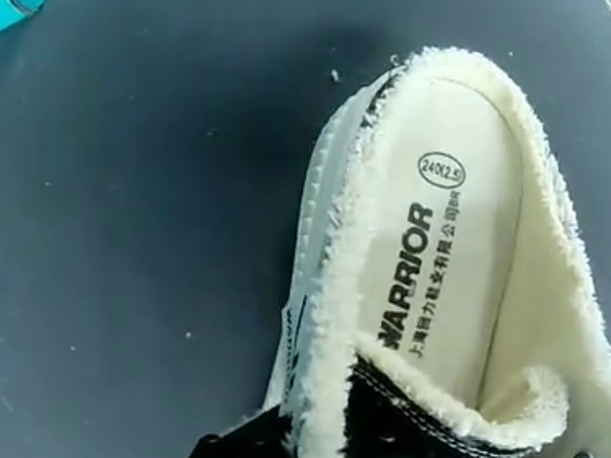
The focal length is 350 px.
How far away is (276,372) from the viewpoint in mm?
126

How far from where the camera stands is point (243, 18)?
128 millimetres

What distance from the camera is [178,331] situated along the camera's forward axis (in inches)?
4.83

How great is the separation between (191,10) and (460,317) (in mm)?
167

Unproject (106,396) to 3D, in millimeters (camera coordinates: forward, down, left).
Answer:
(116, 68, 85)

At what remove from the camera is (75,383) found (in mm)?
113

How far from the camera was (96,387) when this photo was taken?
0.378 ft

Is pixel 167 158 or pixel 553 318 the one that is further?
pixel 167 158

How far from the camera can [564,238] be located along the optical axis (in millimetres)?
89

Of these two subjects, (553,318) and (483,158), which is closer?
(553,318)

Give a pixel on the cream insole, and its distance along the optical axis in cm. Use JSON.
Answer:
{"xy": [460, 266], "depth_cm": 11.4}

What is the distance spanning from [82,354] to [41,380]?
0.098ft

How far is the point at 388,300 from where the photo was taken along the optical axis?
113 mm

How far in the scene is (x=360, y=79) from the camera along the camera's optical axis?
136 mm

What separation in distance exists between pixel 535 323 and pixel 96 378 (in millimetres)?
172

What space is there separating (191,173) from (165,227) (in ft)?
0.07

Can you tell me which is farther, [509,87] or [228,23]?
[228,23]

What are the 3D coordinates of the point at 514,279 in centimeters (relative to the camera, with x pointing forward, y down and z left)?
(11.0, 1.6, -7.7)
